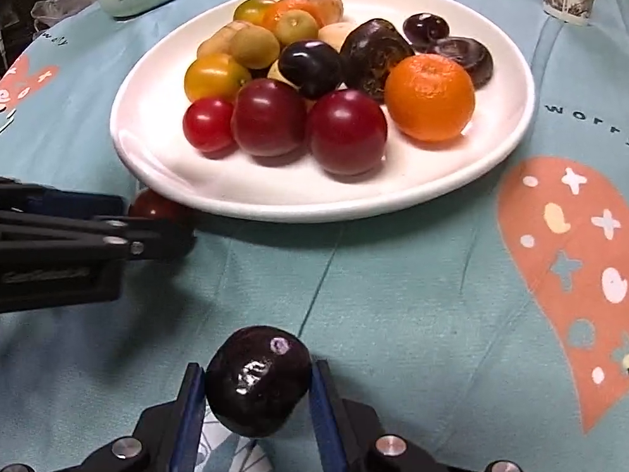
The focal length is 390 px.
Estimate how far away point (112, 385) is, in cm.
16.4
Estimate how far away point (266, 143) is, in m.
0.177
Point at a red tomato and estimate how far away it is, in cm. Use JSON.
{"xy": [155, 207], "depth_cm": 18.0}
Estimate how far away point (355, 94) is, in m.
0.154
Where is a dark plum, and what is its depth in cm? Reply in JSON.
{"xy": [258, 387], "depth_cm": 11.2}
